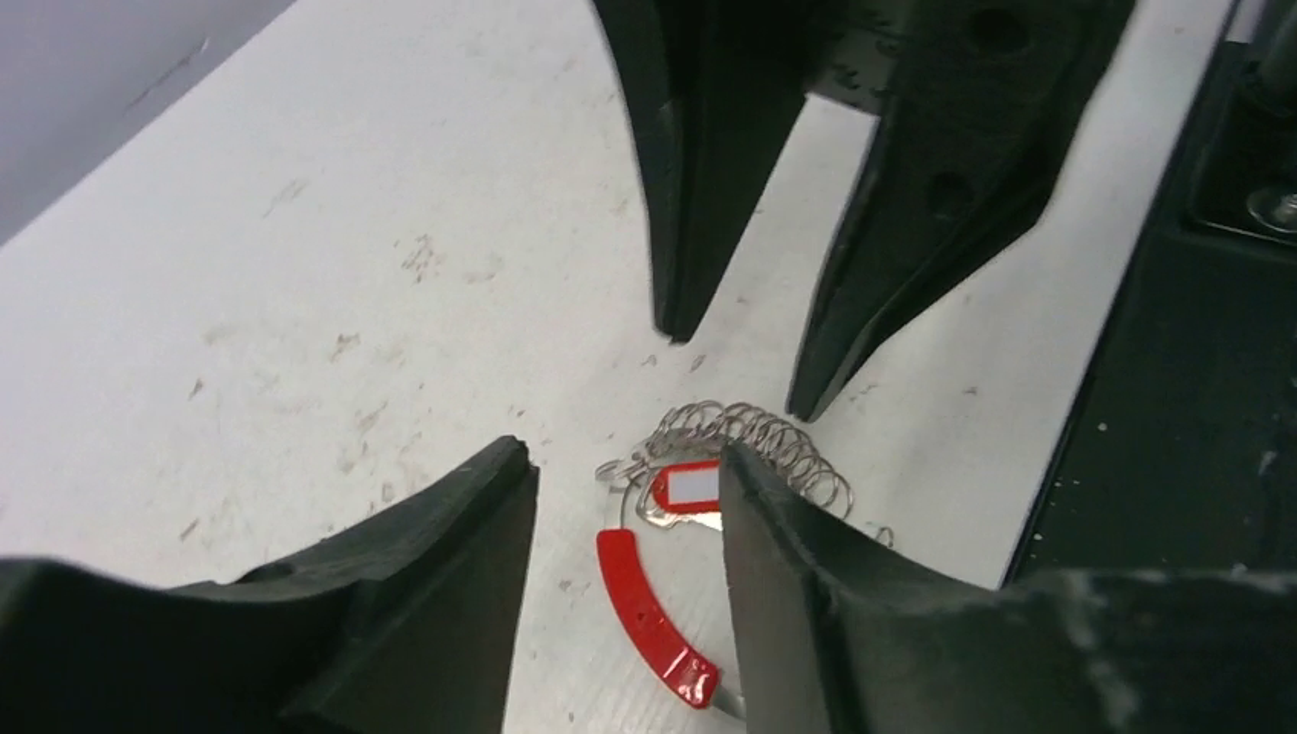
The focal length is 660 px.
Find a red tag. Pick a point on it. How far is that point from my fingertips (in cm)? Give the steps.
Where the fingertips would meet: at (622, 450), depth: about 14.9 cm
Red tag: at (687, 482), depth: about 29.7 cm
Forward = object depth - fingertip depth = 29.7 - 14.9 = 14.8 cm
Right of the fingertips: about 2.4 cm
Down from the fingertips: about 3.1 cm
Straight-line distance = sqrt(forward^2 + right^2 + down^2) = sqrt(14.8^2 + 2.4^2 + 3.1^2) = 15.3 cm
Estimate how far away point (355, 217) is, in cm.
43.7
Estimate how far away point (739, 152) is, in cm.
16.2
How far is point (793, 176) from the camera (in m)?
0.376
